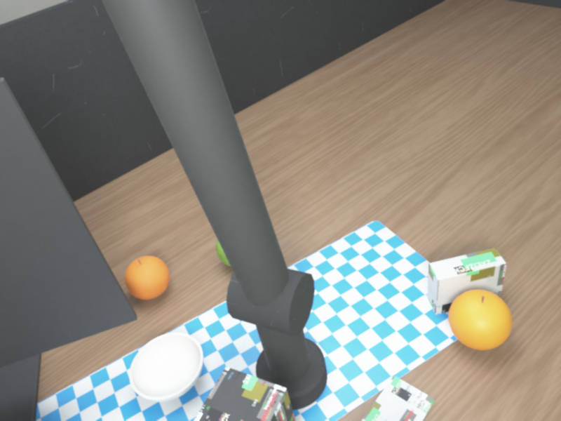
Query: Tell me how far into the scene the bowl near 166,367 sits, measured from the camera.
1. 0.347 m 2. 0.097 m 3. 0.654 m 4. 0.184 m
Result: 3
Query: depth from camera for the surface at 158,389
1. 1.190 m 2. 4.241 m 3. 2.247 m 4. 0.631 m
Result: 4
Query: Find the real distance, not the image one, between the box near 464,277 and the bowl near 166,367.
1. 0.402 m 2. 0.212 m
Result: 1
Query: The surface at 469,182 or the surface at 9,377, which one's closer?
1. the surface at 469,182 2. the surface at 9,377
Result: 2
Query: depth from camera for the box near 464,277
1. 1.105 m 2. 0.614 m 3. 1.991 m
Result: 2
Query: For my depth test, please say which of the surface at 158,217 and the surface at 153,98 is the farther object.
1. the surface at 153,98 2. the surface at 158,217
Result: 2
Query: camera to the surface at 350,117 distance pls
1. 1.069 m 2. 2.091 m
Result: 1
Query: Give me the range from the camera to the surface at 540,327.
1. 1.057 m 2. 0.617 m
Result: 2
